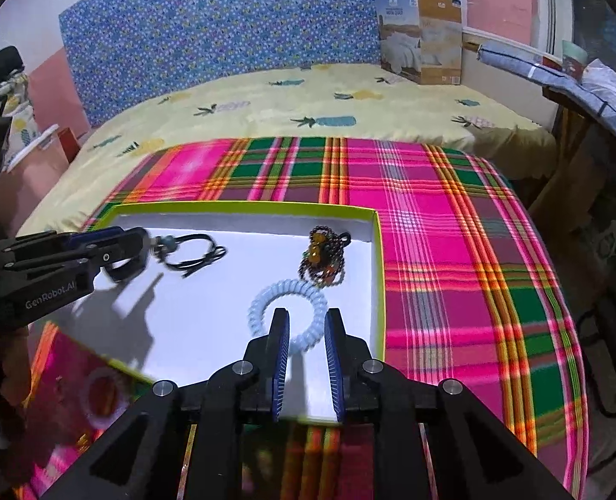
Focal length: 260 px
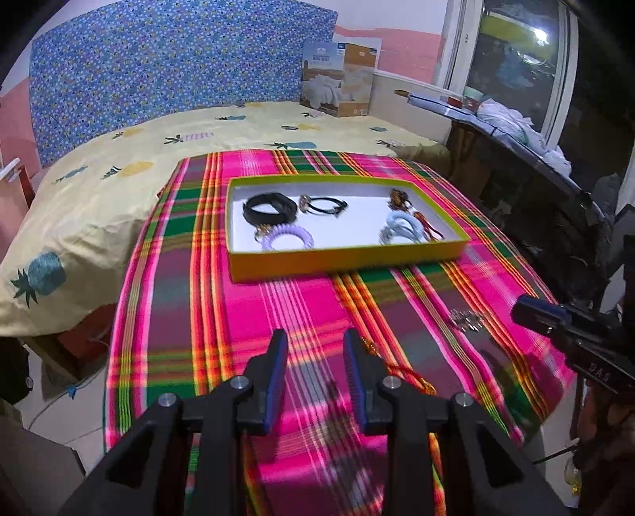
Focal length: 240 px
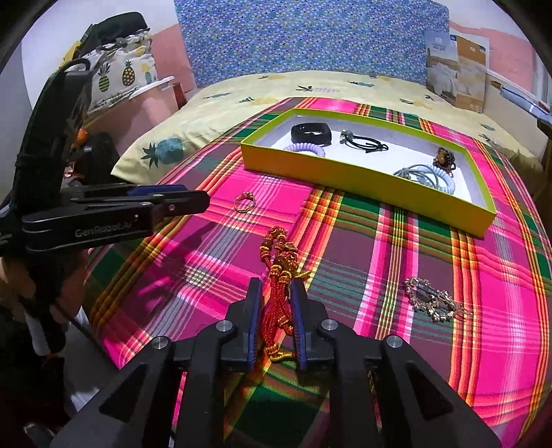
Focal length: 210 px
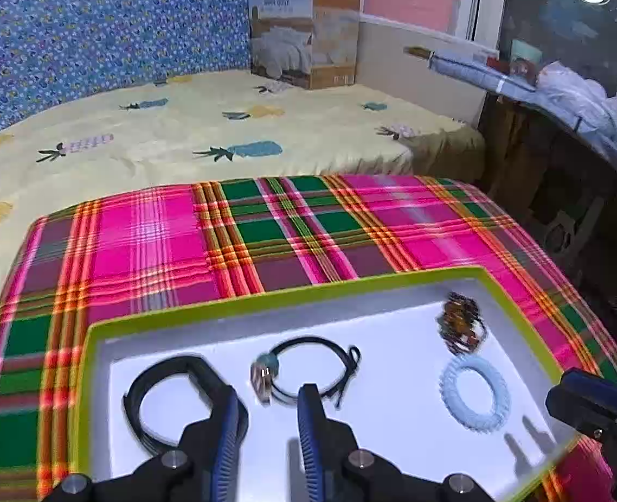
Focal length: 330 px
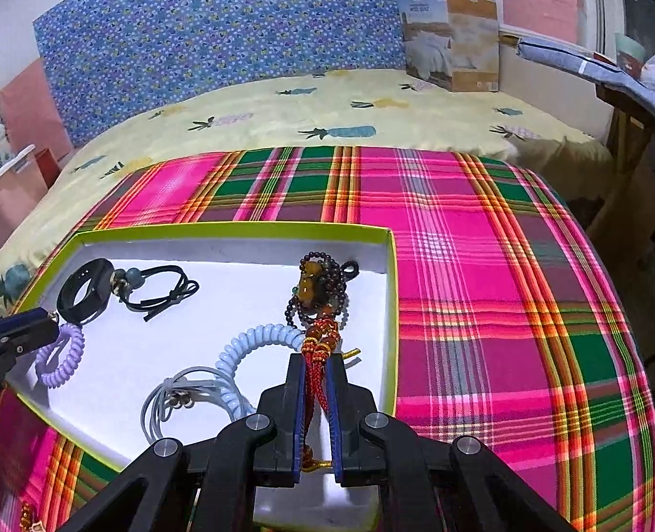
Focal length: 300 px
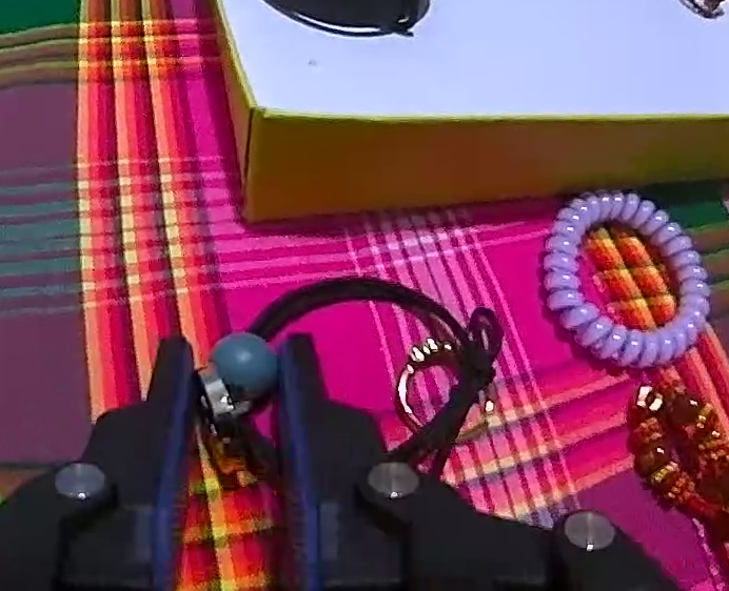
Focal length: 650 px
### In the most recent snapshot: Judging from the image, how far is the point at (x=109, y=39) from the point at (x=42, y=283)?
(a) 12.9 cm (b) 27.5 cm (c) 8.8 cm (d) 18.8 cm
(c)

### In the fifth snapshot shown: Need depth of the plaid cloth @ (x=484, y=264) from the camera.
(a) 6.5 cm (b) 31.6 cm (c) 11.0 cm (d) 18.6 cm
(d)

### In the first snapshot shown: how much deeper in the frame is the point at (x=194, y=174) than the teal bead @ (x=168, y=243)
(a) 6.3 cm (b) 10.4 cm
(b)

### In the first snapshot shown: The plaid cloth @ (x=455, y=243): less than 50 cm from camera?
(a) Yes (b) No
(a)

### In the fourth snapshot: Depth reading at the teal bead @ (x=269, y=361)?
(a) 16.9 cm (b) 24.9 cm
(a)

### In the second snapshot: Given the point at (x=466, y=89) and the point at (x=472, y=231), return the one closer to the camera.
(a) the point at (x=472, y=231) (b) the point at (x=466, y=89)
(a)

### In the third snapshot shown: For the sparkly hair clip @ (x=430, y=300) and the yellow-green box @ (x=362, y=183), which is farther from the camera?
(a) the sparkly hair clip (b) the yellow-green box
(b)

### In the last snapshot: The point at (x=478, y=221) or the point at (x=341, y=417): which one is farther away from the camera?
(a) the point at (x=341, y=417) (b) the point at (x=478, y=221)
(b)

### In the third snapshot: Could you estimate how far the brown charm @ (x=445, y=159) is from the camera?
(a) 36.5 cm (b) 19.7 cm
(b)

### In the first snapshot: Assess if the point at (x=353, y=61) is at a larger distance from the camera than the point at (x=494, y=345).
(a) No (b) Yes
(b)

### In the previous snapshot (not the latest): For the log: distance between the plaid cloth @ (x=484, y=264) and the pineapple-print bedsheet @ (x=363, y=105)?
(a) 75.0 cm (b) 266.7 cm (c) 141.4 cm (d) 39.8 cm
(a)

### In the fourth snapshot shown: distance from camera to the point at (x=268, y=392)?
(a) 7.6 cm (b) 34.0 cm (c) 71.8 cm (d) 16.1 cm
(d)

